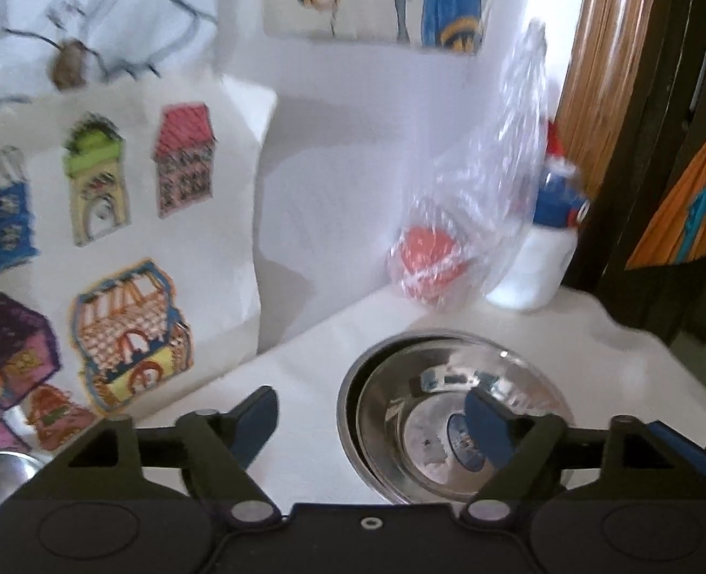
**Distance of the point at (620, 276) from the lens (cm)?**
Approx. 69.3 cm

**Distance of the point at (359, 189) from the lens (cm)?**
Approx. 32.9 cm

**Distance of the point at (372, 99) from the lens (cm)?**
Approx. 28.3 cm

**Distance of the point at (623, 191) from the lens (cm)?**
Approx. 54.4 cm

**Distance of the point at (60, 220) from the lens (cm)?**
Approx. 16.4 cm

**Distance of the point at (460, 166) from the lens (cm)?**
Approx. 31.2 cm

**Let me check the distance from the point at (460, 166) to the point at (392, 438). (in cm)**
Approx. 21.7 cm

